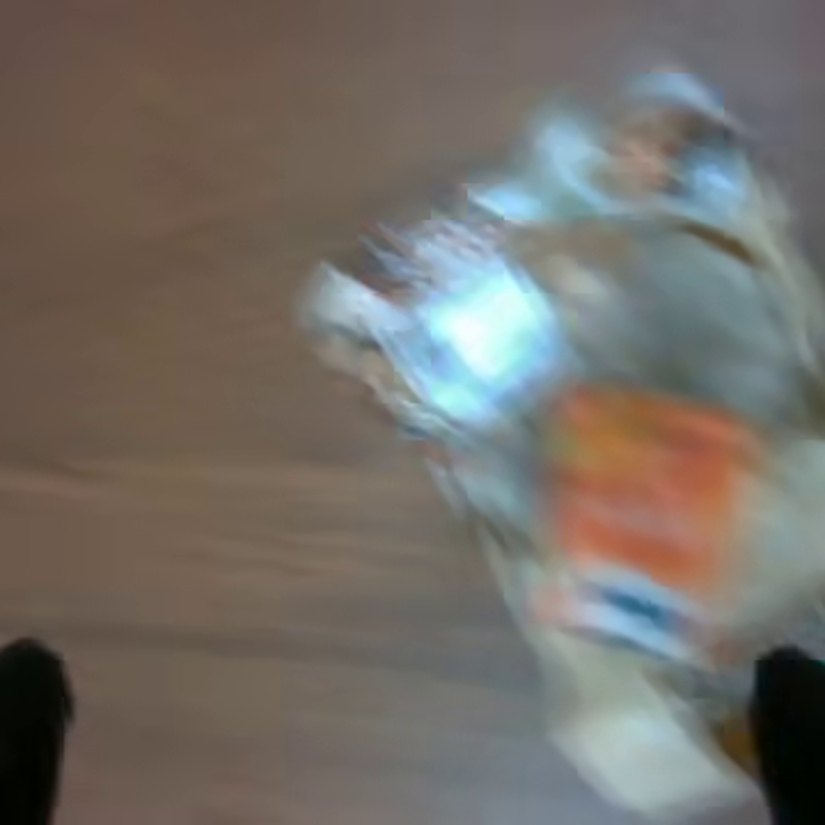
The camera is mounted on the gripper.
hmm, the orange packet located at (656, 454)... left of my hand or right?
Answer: Right
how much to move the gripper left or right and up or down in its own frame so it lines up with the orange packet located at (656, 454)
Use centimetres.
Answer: Right: 6.2 centimetres, then down: 2.4 centimetres
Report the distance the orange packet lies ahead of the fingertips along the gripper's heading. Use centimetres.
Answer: Roughly 10.7 centimetres
